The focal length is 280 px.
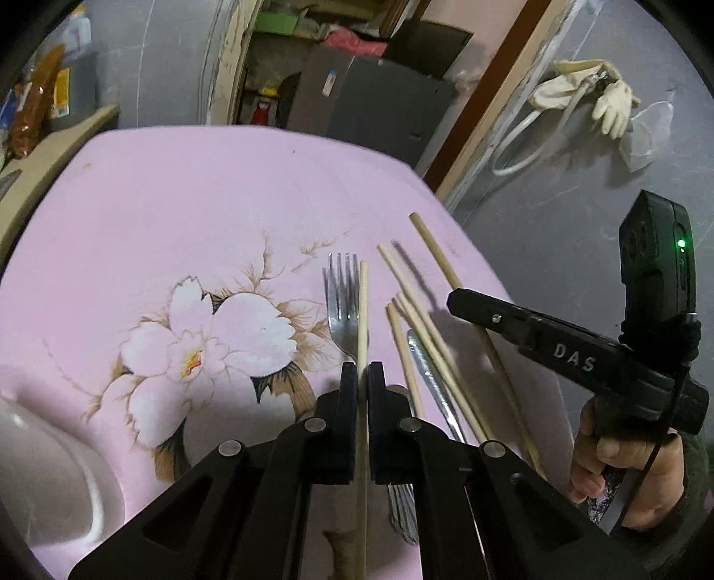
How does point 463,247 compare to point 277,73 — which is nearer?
point 463,247

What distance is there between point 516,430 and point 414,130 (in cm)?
115.6

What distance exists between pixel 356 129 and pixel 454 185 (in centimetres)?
42.6

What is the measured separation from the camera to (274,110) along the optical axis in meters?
1.207

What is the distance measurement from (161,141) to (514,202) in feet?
2.938

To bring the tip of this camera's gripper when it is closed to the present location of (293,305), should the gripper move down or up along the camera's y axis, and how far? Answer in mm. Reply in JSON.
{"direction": "up", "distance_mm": 32}

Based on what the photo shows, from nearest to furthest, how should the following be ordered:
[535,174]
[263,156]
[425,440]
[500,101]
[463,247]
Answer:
1. [425,440]
2. [263,156]
3. [463,247]
4. [500,101]
5. [535,174]

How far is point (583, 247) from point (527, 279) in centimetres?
21.7

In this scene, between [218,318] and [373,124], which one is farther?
[373,124]

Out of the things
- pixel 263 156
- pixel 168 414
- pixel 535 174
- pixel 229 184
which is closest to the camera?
pixel 168 414

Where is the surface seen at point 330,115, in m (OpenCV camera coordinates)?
(-0.101, -0.660, 0.807)

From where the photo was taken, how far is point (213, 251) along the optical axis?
16.1 centimetres

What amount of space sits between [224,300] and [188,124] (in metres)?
0.514

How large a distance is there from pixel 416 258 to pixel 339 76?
887 mm

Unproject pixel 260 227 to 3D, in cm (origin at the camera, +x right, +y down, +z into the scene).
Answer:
(-7.2, -5.5, 18.8)

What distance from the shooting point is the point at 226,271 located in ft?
0.513

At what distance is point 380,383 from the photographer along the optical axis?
0.106 meters

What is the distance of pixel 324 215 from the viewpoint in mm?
222

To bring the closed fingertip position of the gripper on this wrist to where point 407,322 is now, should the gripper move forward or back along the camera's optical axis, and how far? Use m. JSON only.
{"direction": "forward", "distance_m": 0.058}

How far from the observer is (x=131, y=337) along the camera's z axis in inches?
4.35

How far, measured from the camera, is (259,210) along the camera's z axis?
0.647 feet

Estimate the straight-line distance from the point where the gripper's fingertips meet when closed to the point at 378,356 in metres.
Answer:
0.037

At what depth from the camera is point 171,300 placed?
13.2 cm

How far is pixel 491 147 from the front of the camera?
2.197 feet

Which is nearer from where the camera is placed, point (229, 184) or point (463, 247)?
point (229, 184)

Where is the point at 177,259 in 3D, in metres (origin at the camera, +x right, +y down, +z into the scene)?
(-0.116, -0.027, 0.147)

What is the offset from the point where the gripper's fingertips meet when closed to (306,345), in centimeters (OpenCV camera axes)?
(-2.9, -1.0, 2.2)
